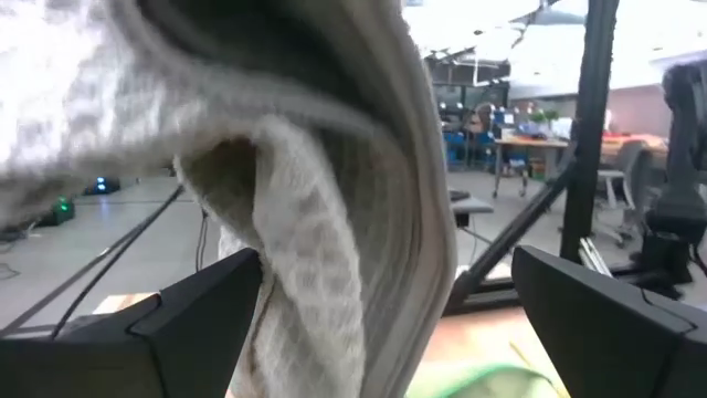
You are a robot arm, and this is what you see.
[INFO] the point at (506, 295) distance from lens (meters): 0.57
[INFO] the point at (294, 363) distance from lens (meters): 0.10
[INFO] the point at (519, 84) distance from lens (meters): 4.14
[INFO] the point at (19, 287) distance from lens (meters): 2.39
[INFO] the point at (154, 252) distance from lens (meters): 3.07
